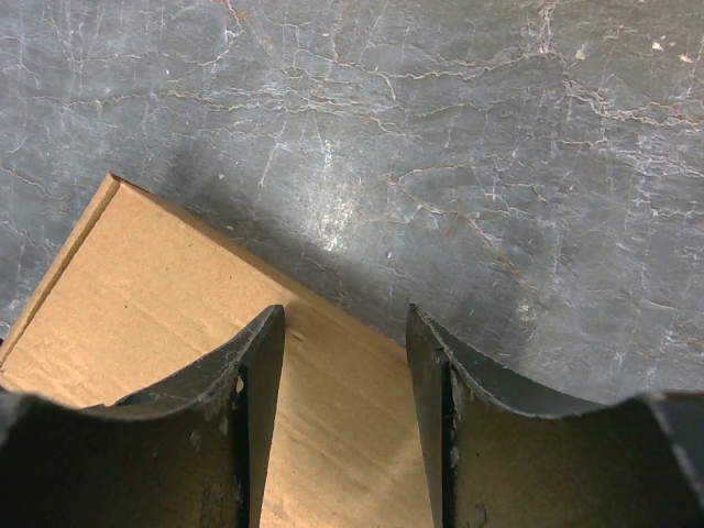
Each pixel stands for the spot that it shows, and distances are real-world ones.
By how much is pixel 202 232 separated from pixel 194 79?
0.321 ft

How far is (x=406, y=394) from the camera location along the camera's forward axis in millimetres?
145

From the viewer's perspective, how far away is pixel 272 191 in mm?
207

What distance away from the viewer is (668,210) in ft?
0.529

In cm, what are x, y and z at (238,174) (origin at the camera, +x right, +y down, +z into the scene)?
(-5.5, -4.5, 21.2)

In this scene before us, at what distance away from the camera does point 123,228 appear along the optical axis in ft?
0.552

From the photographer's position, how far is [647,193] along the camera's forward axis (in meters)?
0.163

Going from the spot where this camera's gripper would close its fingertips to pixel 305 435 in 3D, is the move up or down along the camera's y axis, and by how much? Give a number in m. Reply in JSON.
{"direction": "down", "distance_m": 0.042}

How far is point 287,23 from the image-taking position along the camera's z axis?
0.656 ft

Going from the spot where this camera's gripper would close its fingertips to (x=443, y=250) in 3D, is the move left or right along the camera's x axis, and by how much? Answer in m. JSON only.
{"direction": "right", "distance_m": 0.043}

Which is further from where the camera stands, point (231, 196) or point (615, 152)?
point (231, 196)

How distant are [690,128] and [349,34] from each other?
0.141 meters

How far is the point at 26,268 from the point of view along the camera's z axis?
0.844 feet

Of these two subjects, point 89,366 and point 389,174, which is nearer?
point 89,366

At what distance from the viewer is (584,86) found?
0.167 metres

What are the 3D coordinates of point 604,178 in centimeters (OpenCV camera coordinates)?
(10.0, -3.4, 16.7)

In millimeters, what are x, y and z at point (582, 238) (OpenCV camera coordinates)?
(93, -11, 170)

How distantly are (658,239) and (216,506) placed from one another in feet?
0.573

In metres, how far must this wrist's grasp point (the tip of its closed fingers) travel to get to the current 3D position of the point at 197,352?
0.057

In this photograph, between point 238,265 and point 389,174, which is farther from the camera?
point 389,174

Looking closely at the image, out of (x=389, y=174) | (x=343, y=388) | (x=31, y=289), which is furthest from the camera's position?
(x=31, y=289)

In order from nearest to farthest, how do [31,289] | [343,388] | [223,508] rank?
[223,508]
[343,388]
[31,289]

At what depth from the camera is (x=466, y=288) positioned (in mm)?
184

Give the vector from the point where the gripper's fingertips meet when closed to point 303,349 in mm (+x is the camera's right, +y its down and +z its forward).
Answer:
(-14, 12, 3)

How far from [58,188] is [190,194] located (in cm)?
9.0

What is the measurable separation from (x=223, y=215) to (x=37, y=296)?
0.085 m

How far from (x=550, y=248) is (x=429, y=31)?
104 millimetres
